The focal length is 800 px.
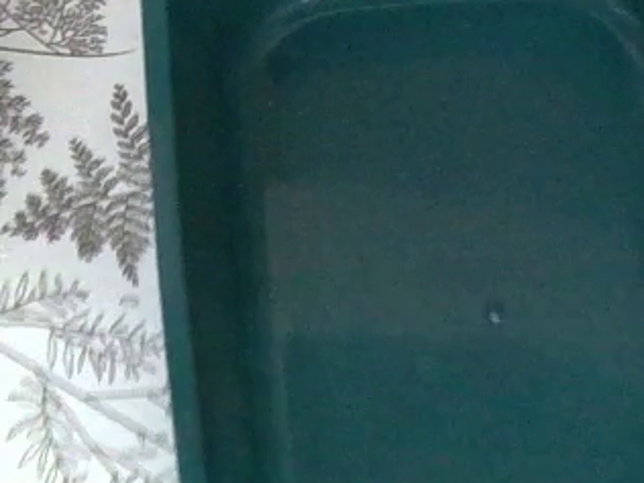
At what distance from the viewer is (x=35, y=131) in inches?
9.86

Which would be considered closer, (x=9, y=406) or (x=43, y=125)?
(x=9, y=406)

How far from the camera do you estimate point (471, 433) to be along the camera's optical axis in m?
0.221

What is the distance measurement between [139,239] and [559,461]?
0.137 m

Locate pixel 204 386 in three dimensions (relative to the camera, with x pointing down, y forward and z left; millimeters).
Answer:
(30, 171, 24)

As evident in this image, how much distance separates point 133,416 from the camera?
22.8cm

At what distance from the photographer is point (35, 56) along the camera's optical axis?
25.7 cm

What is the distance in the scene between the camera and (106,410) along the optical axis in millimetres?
228

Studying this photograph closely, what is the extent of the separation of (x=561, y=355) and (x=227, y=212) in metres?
0.104

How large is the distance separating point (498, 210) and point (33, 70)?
0.146m

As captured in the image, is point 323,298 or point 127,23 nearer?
point 323,298

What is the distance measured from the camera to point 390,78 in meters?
0.249

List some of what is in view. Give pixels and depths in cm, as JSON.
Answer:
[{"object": "dark teal plastic tub", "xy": [172, 286], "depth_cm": 16.9}]

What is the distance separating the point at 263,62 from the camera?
0.818 feet

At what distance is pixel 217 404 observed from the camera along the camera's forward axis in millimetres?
179

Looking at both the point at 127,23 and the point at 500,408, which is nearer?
the point at 500,408

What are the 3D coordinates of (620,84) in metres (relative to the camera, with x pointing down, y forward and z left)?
(-0.051, 0.248, -0.097)

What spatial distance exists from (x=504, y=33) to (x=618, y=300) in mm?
94
